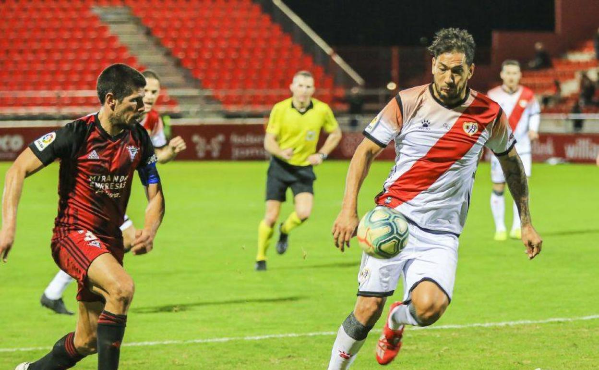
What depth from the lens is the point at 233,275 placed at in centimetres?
2165

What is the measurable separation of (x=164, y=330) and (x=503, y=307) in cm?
343

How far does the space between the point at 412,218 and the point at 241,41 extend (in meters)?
53.9

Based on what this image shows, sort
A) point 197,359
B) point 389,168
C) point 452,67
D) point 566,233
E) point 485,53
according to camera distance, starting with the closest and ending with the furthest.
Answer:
point 452,67 → point 197,359 → point 566,233 → point 389,168 → point 485,53

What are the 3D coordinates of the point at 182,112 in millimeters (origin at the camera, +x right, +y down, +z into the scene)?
(-3396, -2113, 56688)

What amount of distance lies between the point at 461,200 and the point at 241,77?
51042 millimetres

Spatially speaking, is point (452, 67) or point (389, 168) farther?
point (389, 168)

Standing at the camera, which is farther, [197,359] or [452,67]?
[197,359]

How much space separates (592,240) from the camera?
87.8 feet

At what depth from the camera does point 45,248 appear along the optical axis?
25835 millimetres

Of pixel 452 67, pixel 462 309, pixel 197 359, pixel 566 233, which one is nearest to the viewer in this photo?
pixel 452 67

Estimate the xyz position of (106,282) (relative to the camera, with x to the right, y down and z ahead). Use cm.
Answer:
(-107, 54, 1085)

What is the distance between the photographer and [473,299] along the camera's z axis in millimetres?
18521

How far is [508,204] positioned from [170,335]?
819 inches

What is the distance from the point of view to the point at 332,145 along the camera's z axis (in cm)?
2298

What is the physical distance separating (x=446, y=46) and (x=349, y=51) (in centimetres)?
4980

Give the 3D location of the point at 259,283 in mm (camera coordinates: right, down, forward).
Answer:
(-421, 1036, 20498)

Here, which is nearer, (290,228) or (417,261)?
(417,261)

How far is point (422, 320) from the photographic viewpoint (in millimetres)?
11648

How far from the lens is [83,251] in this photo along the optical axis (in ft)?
36.7

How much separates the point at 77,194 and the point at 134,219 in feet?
66.6

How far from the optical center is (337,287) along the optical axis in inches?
788

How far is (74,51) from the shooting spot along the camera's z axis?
6307 centimetres
